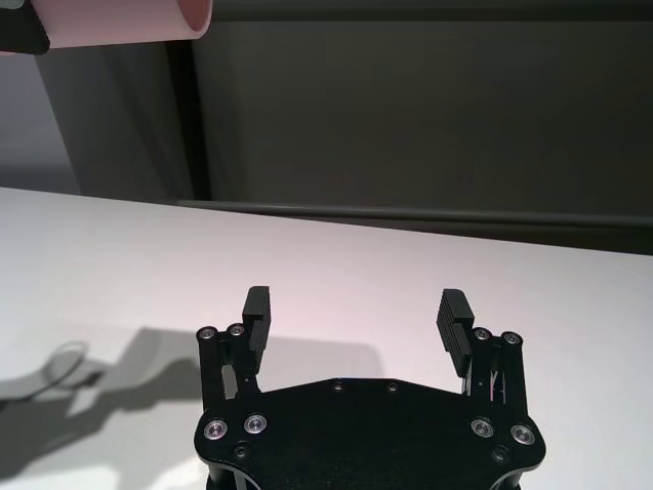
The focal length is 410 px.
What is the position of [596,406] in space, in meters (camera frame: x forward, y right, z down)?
(0.251, 0.171, 0.102)

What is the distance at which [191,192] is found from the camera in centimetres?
101.4

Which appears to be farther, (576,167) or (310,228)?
(576,167)

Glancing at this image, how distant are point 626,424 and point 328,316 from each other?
0.207m

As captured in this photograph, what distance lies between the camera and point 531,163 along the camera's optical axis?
880mm

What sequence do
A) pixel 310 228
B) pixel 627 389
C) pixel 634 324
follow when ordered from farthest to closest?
pixel 310 228 → pixel 634 324 → pixel 627 389

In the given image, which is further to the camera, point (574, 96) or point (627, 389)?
point (574, 96)

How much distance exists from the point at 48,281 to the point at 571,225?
0.789 m

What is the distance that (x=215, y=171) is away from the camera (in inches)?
38.55

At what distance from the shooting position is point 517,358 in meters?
0.131

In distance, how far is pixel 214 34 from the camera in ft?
2.696

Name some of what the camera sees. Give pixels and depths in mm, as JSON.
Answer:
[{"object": "cup", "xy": [122, 19], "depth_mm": 144}]

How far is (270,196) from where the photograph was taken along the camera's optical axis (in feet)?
3.222

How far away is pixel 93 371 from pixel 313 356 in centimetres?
15.3

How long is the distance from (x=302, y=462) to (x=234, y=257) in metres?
0.326

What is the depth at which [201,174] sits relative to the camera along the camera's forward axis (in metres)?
1.008

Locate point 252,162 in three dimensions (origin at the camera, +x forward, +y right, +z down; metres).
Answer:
(0.942, -0.171, -0.192)

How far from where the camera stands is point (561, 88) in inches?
31.47
